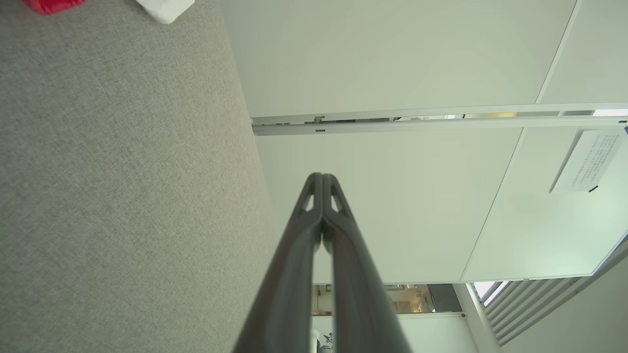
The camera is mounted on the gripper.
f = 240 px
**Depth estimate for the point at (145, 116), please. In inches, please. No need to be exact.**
8 inches

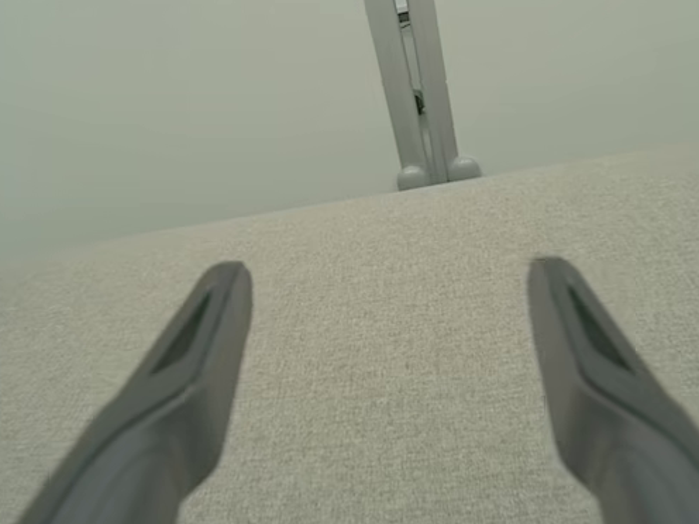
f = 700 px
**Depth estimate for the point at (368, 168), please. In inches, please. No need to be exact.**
36 inches

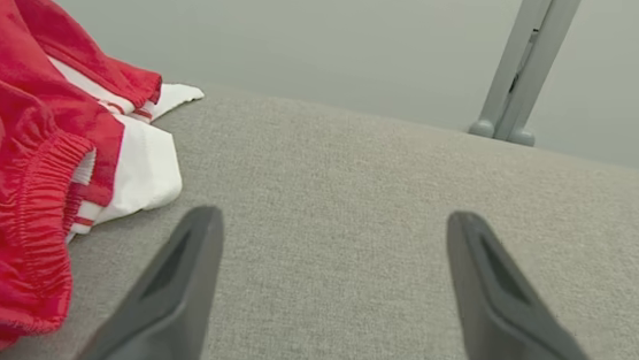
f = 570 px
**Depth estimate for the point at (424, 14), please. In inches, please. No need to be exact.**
32 inches

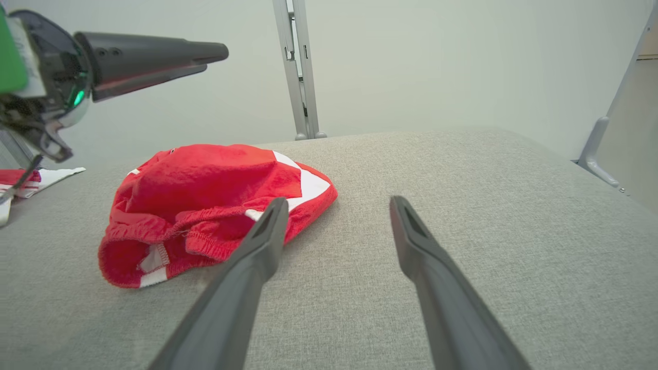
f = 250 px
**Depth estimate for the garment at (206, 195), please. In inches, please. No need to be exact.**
9 inches

